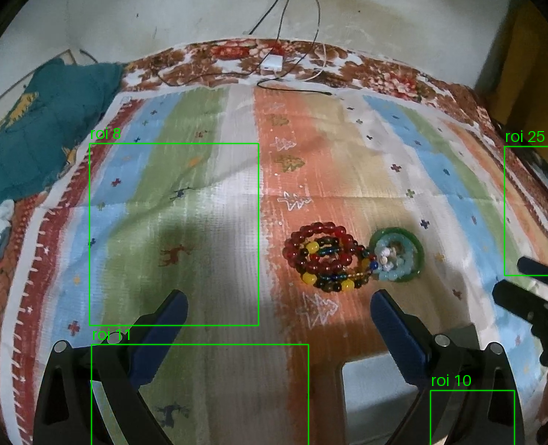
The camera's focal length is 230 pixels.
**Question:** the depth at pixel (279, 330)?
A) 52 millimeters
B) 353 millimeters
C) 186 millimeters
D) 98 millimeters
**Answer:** C

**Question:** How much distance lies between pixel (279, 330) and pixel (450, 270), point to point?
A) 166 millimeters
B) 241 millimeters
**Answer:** B

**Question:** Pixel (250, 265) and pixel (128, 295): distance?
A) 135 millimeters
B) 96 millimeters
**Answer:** A

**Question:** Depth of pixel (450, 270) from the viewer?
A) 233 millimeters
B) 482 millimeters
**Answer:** A

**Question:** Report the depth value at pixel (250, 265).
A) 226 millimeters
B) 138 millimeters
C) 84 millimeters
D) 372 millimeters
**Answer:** A

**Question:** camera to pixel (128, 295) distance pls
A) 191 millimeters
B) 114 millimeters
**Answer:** A

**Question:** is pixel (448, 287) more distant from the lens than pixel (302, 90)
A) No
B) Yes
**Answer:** A

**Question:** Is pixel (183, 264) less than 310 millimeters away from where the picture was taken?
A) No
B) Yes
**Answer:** B

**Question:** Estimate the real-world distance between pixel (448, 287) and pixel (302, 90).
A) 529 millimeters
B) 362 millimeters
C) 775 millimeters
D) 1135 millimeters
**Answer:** A

